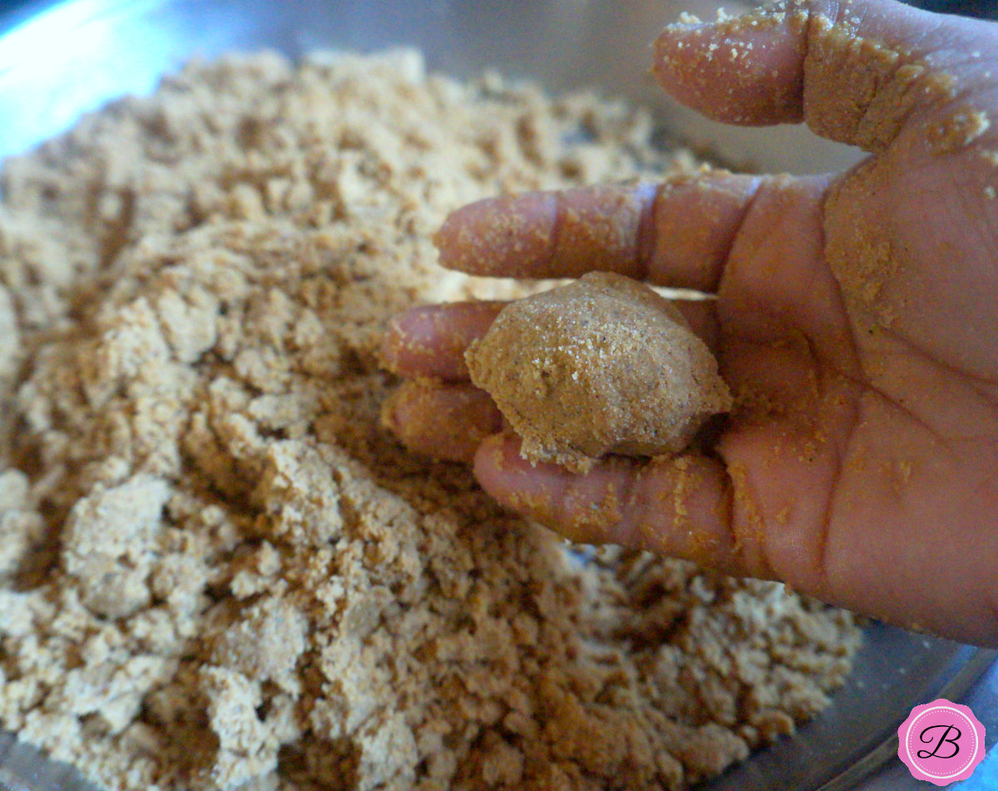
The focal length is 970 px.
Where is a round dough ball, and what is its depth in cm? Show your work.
Position in the image: (597, 373)
Edges: (465, 357), (727, 388)
Size in the image = √((727 - 465)² + (388 - 357)²) = 264 px
True size ≈ 5.6 cm
Depth = focal length · true size / size in the image = 970 · 5.6 / 264 = 20.6 cm
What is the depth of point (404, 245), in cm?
26.8
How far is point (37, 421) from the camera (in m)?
0.25
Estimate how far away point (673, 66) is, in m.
0.21
